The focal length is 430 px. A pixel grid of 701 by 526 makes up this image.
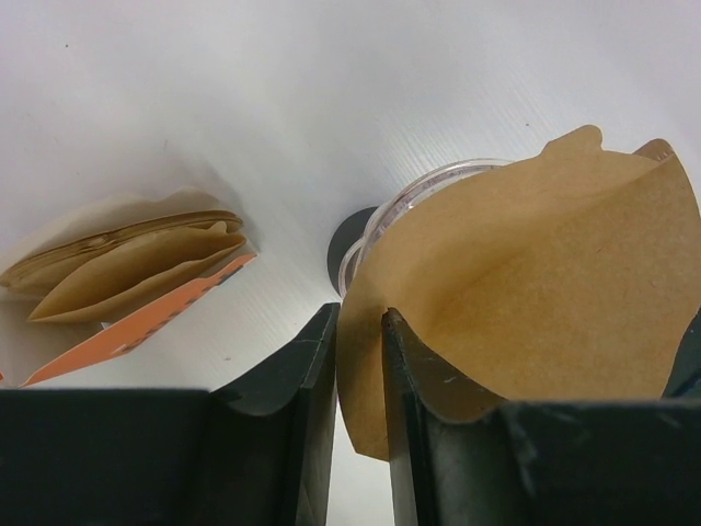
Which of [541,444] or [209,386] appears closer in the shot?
[541,444]

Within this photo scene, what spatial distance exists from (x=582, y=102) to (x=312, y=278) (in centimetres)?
29.2

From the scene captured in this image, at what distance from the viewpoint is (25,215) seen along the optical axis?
31.9cm

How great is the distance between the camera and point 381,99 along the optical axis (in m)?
0.358

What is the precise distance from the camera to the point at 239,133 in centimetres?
34.1

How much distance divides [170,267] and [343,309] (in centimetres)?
18.4

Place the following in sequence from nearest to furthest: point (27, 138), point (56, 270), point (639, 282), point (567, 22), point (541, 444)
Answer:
point (541, 444) < point (639, 282) < point (56, 270) < point (27, 138) < point (567, 22)

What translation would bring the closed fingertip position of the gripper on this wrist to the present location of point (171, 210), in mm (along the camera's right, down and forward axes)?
(-121, -53, 128)

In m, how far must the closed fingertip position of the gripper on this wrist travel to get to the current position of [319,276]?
0.212

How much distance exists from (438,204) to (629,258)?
6.3cm

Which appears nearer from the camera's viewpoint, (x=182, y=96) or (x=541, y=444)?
(x=541, y=444)

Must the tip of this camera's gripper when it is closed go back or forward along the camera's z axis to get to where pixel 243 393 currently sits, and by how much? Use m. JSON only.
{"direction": "back", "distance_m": 0.075}

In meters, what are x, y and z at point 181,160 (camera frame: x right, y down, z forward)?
(-0.138, -0.081, 0.335)

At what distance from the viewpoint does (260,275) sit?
35.1 centimetres

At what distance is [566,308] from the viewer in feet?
0.460

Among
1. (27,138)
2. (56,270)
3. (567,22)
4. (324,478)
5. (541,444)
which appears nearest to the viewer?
(541,444)

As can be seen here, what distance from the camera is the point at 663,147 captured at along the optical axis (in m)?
0.131

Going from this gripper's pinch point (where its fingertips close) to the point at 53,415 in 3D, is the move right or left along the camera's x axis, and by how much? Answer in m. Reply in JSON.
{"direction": "left", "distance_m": 0.025}

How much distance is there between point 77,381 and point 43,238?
0.520 feet

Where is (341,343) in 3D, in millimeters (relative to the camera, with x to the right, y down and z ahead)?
(-5, 24, 129)

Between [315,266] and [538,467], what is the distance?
0.330m

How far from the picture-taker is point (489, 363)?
14.7 centimetres

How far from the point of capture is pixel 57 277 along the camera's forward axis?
0.758 feet

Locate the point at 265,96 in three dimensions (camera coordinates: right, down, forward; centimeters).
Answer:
(-7.3, -13.4, 34.3)

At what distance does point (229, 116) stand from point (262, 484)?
33.4 cm

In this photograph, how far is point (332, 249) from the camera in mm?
356

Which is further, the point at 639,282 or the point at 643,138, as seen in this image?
the point at 643,138
